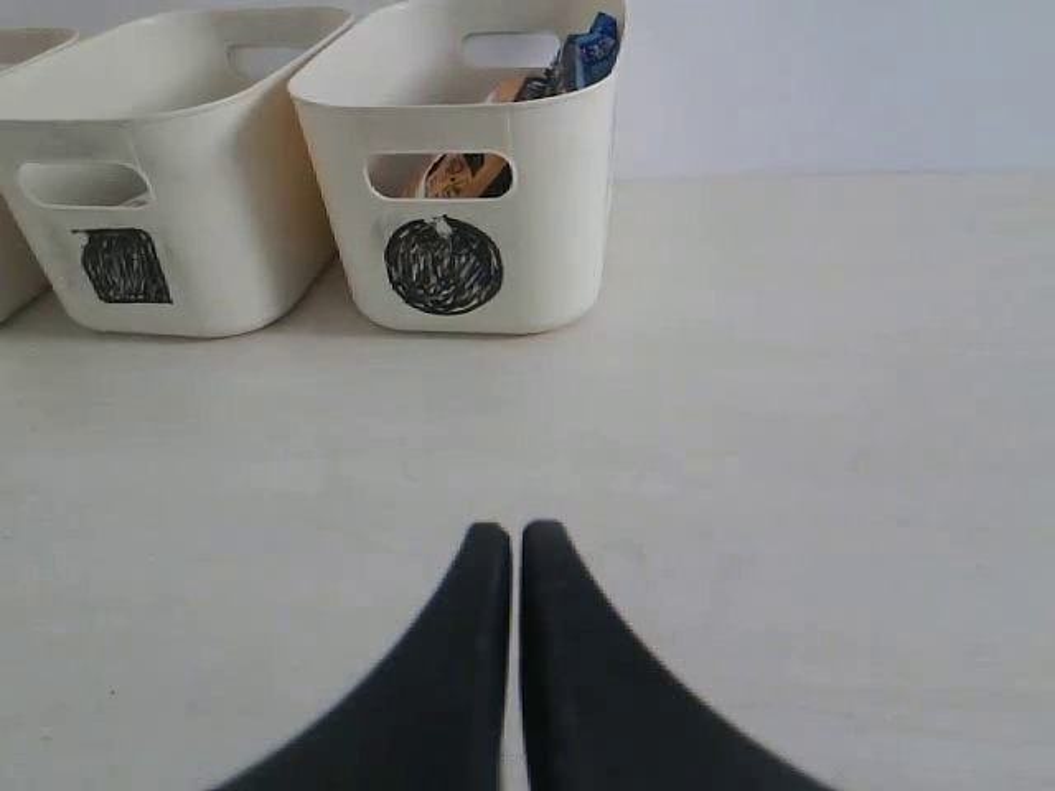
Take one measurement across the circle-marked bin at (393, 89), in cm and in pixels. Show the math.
Real size ≈ 16.0 cm
Opposite edges: (317, 167), (610, 167)
Size in the image = 610 - 317 = 293 px
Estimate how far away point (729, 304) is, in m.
0.500
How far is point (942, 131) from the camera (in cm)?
61.7
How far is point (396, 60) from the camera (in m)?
0.592
